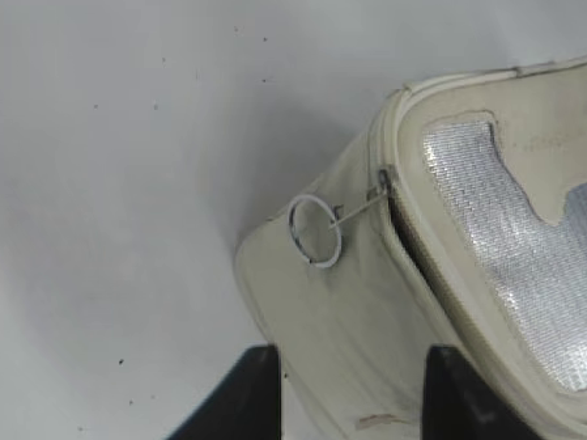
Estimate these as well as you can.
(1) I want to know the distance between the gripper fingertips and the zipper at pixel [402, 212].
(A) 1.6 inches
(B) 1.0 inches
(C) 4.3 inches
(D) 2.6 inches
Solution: C
